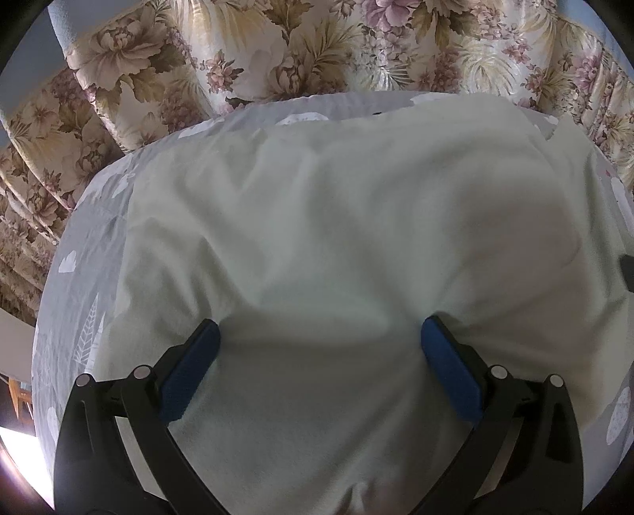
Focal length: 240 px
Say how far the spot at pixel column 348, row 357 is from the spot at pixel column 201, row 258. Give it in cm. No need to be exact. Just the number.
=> 9
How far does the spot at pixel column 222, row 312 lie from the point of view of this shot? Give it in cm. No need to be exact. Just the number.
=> 11
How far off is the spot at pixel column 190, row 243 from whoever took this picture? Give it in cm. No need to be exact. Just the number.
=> 12
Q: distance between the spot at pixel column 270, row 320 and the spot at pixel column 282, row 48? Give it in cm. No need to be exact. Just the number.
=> 34
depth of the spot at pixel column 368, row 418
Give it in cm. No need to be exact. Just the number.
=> 8
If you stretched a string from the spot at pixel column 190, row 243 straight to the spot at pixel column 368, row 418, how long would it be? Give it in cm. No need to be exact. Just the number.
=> 12
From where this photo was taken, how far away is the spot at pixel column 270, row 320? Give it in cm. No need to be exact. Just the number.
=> 11
